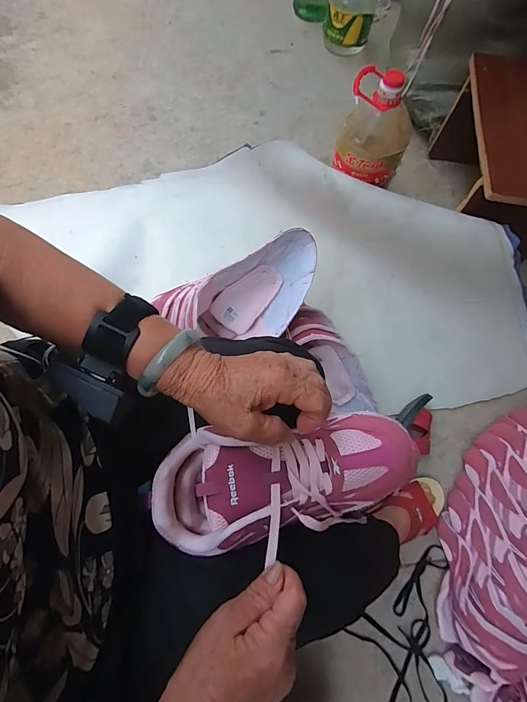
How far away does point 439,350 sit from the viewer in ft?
2.797

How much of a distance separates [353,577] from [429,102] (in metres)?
1.201

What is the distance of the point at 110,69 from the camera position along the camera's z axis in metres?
1.140

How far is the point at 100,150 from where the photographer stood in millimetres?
1043

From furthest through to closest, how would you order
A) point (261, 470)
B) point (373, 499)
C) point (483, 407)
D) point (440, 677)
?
1. point (483, 407)
2. point (440, 677)
3. point (373, 499)
4. point (261, 470)

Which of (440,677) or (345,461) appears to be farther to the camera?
(440,677)

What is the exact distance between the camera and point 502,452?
724mm

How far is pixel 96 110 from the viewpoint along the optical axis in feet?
3.555

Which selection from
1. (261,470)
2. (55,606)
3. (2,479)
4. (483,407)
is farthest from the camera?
(483,407)

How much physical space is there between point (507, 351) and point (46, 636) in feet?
2.941

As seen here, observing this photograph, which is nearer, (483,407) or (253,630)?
(253,630)

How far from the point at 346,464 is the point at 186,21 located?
165.4 centimetres

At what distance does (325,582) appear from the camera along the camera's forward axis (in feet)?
2.158

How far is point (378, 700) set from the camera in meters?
0.663

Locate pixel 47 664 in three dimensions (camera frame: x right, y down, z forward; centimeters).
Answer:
(-14.6, 20.9, 25.3)

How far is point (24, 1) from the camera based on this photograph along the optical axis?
128.1 centimetres

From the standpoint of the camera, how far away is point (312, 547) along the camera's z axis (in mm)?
701

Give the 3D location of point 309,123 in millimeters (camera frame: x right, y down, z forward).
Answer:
(147, -744, 1107)

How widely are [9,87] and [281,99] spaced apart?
0.907 meters

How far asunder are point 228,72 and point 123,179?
587 mm

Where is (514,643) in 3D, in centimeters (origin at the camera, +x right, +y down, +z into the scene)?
(37.3, 43.2, 57.8)

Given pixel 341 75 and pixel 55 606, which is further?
pixel 341 75

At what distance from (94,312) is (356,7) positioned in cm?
142.9
